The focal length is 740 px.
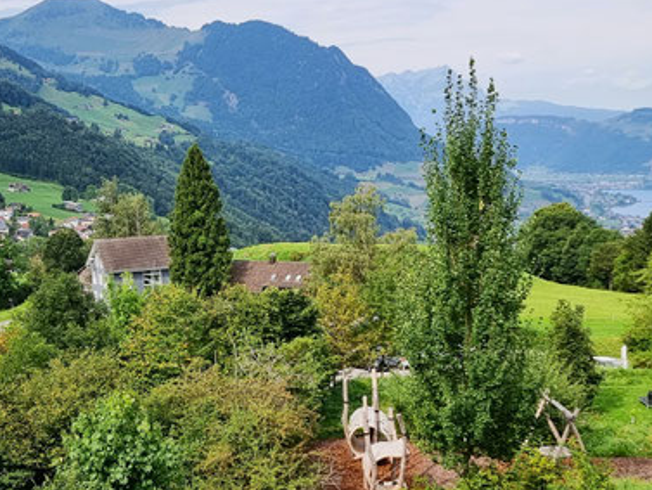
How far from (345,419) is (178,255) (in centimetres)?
2488

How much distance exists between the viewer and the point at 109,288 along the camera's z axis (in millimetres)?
44782

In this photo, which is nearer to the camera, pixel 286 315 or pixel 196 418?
pixel 196 418

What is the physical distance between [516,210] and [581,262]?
219 ft

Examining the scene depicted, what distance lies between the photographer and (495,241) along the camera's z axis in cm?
1442

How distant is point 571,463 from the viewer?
841 inches

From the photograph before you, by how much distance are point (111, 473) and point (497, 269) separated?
11122mm

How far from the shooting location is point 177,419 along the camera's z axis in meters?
25.1

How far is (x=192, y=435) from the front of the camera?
2379 centimetres

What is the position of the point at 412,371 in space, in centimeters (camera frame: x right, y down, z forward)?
(173, 263, 1572)

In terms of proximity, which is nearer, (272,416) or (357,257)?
(272,416)

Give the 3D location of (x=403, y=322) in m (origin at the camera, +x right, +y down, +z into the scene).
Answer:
(1.51, 1.58, 15.23)

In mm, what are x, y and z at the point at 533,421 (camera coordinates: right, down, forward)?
(4438, 3854, 16809)

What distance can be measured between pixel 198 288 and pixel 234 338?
1522 cm

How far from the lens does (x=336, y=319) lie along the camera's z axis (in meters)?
35.0

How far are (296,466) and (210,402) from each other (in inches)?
178

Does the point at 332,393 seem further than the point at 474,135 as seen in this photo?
Yes

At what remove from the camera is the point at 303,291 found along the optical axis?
39008 millimetres

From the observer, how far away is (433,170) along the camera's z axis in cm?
1454

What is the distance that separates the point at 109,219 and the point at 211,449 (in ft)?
196

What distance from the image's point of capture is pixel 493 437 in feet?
52.0

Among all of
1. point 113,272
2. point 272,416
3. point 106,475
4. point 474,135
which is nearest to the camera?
point 474,135

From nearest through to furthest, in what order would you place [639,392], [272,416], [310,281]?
[272,416] < [639,392] < [310,281]
